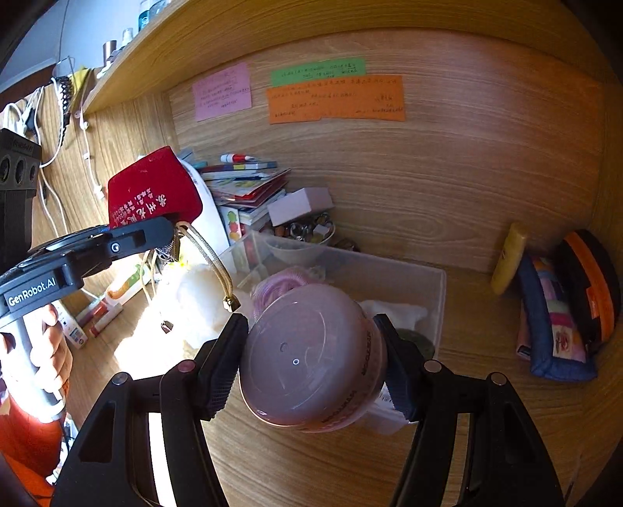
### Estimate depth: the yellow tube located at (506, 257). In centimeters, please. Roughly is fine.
24 cm.

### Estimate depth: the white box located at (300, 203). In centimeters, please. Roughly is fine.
32 cm.

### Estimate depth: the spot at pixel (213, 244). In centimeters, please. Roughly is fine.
37 cm.

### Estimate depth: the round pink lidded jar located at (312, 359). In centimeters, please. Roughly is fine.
7 cm.

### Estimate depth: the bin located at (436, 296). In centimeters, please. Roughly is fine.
20 cm.

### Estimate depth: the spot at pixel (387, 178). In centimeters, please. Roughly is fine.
31 cm.

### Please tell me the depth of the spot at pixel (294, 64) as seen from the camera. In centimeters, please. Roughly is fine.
26 cm.

